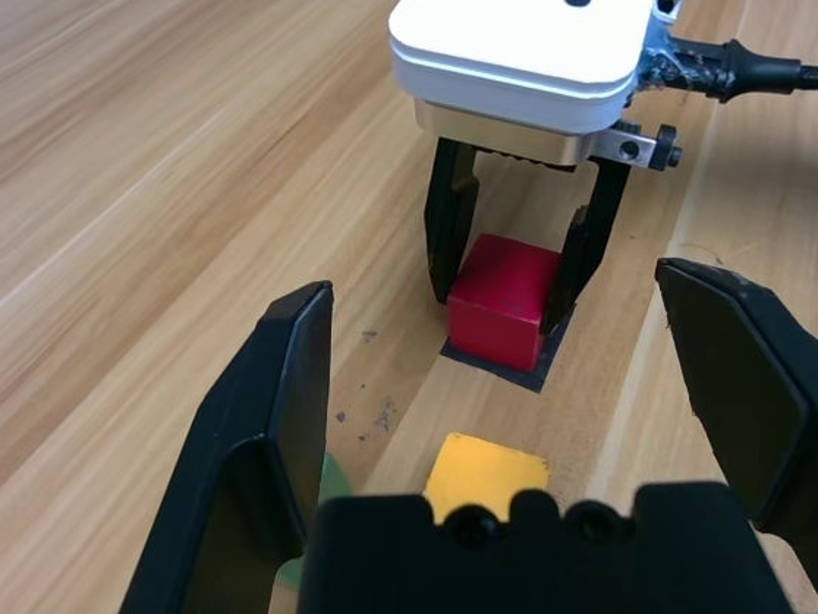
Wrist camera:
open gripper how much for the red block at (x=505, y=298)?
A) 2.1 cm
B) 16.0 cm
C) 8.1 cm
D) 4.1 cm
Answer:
D
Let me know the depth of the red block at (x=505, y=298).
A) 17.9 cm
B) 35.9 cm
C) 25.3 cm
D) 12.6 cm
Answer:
C
